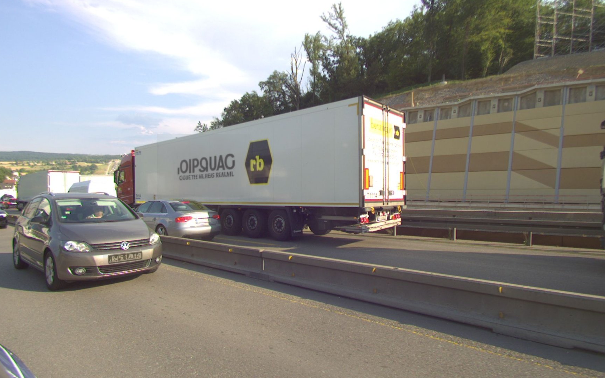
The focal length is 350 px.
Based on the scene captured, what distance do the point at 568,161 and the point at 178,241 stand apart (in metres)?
47.8

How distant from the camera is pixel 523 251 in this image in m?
8.87

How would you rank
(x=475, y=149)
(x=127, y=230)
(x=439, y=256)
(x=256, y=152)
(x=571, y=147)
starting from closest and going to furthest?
1. (x=127, y=230)
2. (x=439, y=256)
3. (x=256, y=152)
4. (x=571, y=147)
5. (x=475, y=149)

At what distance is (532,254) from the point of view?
8410 millimetres

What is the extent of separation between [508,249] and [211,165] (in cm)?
1005

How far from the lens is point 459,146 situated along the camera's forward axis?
161 feet

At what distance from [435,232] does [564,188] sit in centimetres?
3898

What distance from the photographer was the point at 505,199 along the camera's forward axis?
135 ft

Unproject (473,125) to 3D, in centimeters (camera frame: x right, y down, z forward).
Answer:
(2324, -840, 4845)

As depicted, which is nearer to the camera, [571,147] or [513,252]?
[513,252]

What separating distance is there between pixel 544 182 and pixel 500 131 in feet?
26.2

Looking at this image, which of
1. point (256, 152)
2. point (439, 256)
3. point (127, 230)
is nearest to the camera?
point (127, 230)

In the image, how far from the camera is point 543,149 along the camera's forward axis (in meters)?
43.1

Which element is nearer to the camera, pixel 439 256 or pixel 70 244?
pixel 70 244

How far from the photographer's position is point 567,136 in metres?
42.0

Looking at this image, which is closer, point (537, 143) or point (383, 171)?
point (383, 171)

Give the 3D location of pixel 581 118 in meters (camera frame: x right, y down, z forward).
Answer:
(32.24, -7.91, 41.40)

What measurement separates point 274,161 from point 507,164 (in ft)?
143

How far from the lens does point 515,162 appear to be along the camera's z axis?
44.7 m

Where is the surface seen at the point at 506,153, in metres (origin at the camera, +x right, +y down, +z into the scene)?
(26.09, -4.44, 45.45)

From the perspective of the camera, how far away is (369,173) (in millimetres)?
9510

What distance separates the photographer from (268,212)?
1204 centimetres

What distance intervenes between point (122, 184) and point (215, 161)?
8.67m
